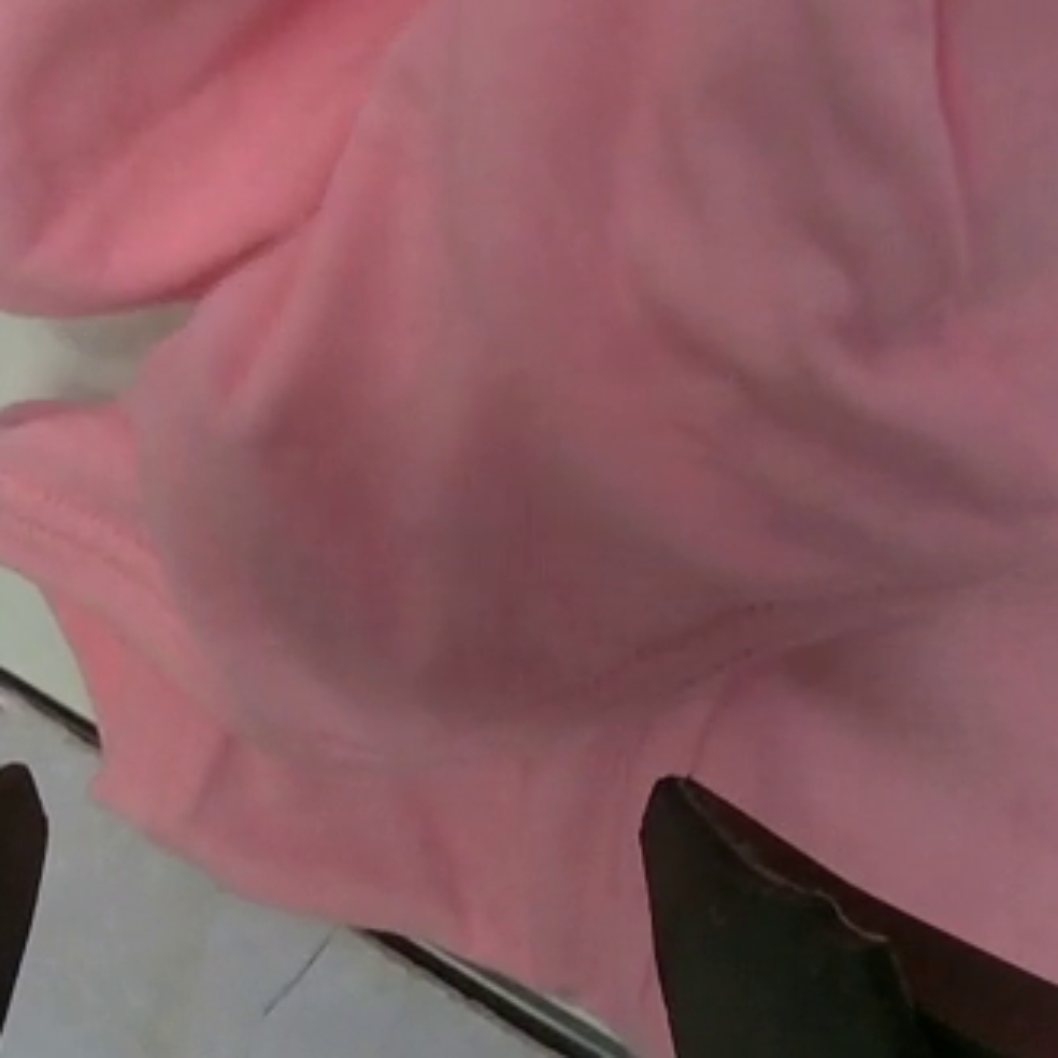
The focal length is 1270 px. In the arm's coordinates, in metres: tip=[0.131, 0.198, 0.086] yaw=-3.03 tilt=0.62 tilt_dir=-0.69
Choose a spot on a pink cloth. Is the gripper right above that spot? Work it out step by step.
Pink cloth: pixel (804, 340)
Going straight down, the gripper lands at: (446, 699)
Gap right in the image ≈ 0.040 m
Gap up in the image ≈ 0.054 m
Image right, in the arm's axes = (cos(yaw), sin(yaw)) = (cos(-3.03), sin(-3.03)) = (-0.994, -0.111)
Image up, in the arm's axes = (-sin(yaw), cos(yaw)) = (0.111, -0.994)
Move = gap right × image right + gap up × image up = 0.040 × (-0.994, -0.111) + 0.054 × (0.111, -0.994) = (-0.034, -0.058) m
New position = tip + move = (0.131, 0.198) + (-0.034, -0.058) = (0.097, 0.140) m
Distance to move = √((-0.034)² + (-0.058)²) = 0.067 m
Lined up (within 0.02 m)? 0.067 ≥ 0.02, so no
